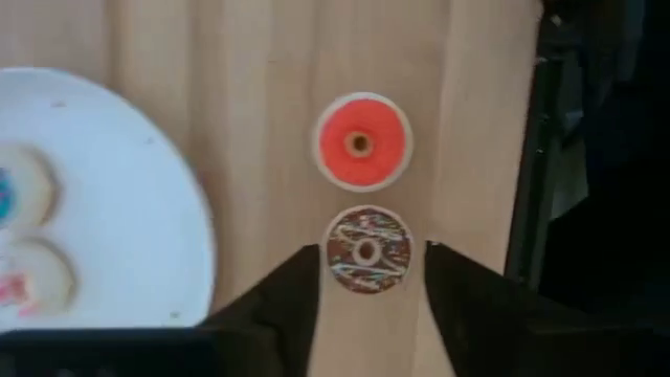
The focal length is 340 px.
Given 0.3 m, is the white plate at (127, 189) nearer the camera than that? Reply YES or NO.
YES
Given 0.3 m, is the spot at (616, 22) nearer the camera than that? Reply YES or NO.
YES
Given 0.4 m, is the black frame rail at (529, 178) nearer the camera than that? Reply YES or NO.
YES
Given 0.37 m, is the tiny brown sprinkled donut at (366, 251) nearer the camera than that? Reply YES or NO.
YES
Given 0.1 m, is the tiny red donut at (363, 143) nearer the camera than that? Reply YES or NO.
NO
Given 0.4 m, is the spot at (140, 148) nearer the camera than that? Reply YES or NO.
YES
